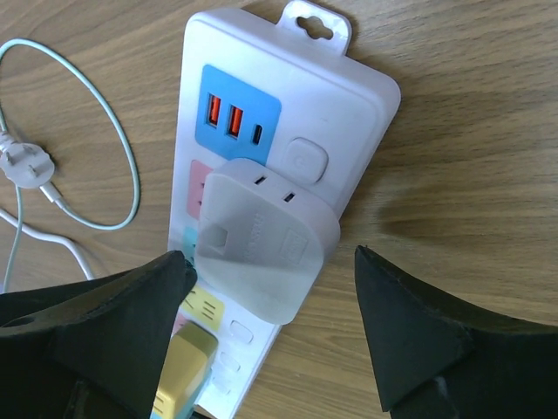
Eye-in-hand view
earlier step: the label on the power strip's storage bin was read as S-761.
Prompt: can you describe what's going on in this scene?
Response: a white power strip with colorful panels lies on a wooden surface, with a large white plug or adapter sitting on it between two dark gripper fingers. a yellowish block-shaped plug is further down the strip. off to the left there's a smaller white plug-like piece with pale cables around it.

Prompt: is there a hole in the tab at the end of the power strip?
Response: yes, the tab at the end has a hole in it.

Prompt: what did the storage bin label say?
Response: the storage bin label said S-761.

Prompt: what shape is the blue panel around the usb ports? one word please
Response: rectangular

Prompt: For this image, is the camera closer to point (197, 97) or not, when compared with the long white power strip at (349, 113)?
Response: No

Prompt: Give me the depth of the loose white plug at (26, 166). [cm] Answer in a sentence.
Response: The loose white plug at (26, 166) has a depth from the camera of 24.6 cm.

